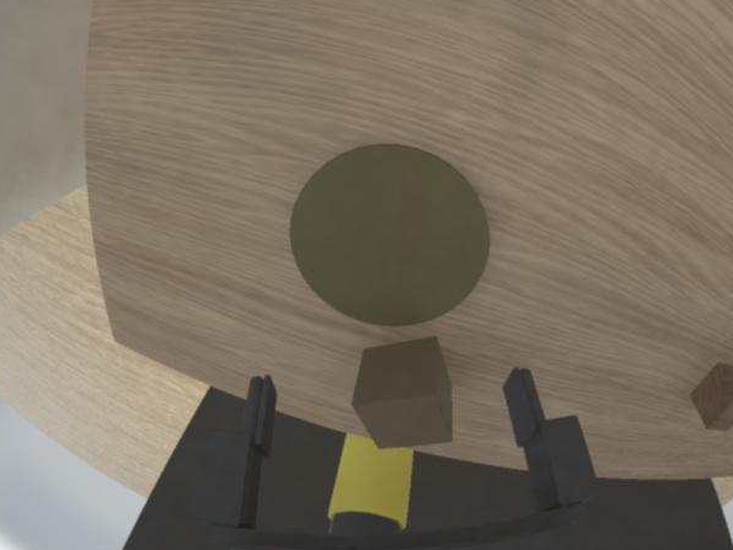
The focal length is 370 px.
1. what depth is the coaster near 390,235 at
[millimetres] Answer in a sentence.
The z-distance from the camera to the coaster near 390,235 is 178 millimetres.
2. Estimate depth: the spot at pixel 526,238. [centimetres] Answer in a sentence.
The distance from the camera to the spot at pixel 526,238 is 17.1 centimetres.
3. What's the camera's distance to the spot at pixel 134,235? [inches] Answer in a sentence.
The spot at pixel 134,235 is at a depth of 8.2 inches.
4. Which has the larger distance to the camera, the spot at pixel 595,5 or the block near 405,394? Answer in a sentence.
When the spot at pixel 595,5 and the block near 405,394 are compared by camera distance, the farther is the block near 405,394.
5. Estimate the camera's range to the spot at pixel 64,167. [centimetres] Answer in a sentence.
The spot at pixel 64,167 lies at roughly 42.4 centimetres from the camera.
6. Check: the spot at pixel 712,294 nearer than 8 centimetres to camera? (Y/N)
N
